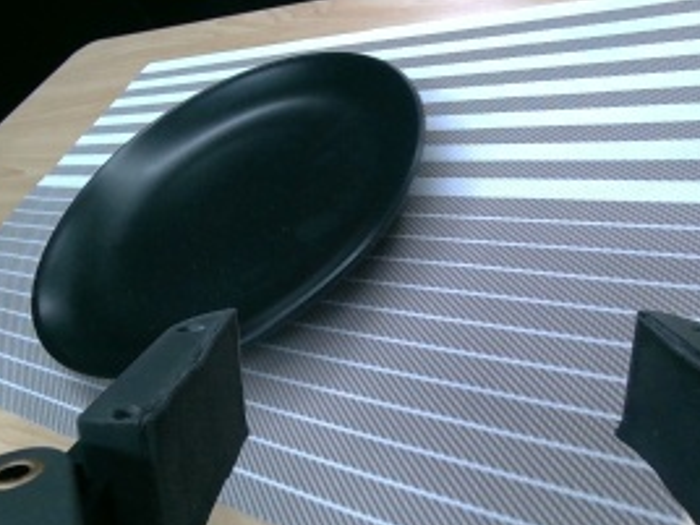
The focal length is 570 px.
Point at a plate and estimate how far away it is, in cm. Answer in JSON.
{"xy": [236, 207], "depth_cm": 29.8}
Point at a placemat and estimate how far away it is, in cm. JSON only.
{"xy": [437, 458], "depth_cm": 18.2}
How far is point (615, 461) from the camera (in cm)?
16.2
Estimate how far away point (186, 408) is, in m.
0.076
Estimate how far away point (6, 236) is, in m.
0.393
